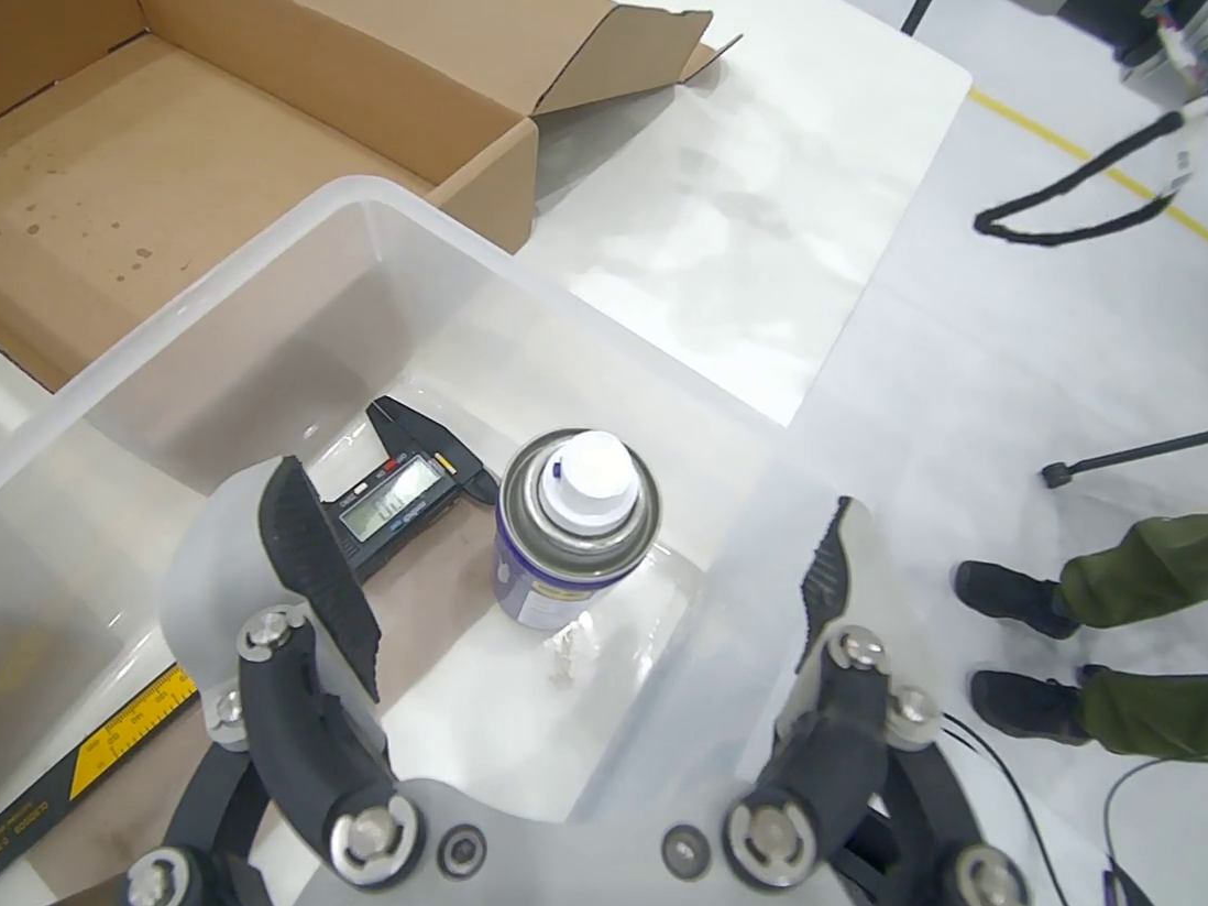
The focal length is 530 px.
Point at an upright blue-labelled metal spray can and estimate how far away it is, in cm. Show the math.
Pixel: (555, 577)
Endpoints: (513, 460), (614, 585)
Span in pixels = sqrt((614 - 513)^2 + (585 - 460)^2) = 161 px
Actual span ≈ 4.1 cm
Depth = focal length * actual span / span in pixels = 530 * 4.1 / 161 = 13.5 cm
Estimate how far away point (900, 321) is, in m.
1.354
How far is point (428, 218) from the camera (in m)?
0.169
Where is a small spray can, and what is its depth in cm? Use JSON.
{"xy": [574, 531], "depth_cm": 12.6}
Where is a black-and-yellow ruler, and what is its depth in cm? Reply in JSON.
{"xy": [68, 789], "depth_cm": 16.3}
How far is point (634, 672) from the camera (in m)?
0.216
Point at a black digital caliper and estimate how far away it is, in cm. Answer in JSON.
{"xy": [392, 505], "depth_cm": 21.0}
